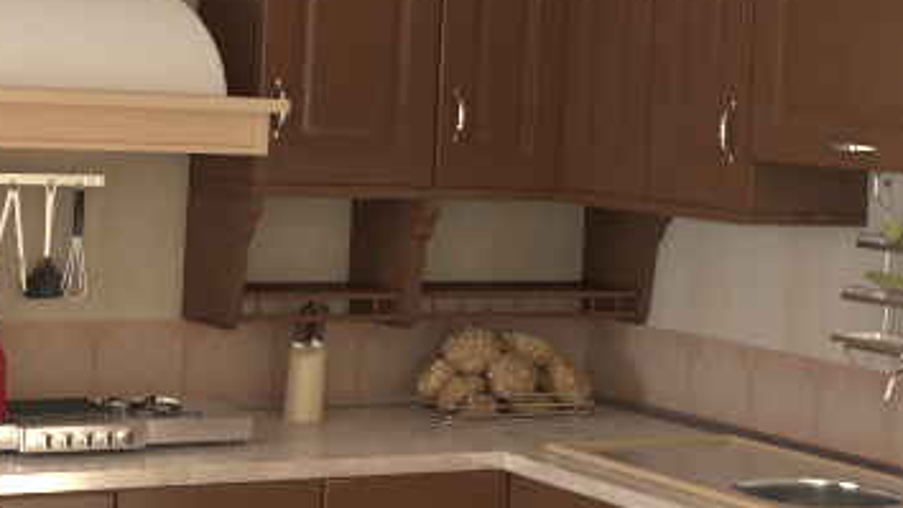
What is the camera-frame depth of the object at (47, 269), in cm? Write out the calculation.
Edge pixels: (52, 184), (29, 299)
Physical span across the line of sight ~ 22.9 cm
Apparent span = sqrt((52 - 29)**2 + (299 - 184)**2) = 117 px
Focal length ~ 2260 px
Distance from the camera = focal length * physical span / apparent span = 2260 * 22.9 / 117 = 442.3 cm
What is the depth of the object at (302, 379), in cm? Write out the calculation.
Edge pixels: (308, 335), (302, 423)
Physical span across the line of sight ~ 17.8 cm
Apparent span = sqrt((308 - 302)**2 + (423 - 335)**2) = 88 px
Distance from the camera = focal length * physical span / apparent span = 2260 * 17.8 / 88 = 457.1 cm
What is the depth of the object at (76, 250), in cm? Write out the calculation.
Edge pixels: (76, 188), (75, 302)
Physical span across the line of sight ~ 22.4 cm
Apparent span = sqrt((76 - 75)**2 + (302 - 188)**2) = 114 px
Distance from the camera = focal length * physical span / apparent span = 2260 * 22.4 / 114 = 444.1 cm
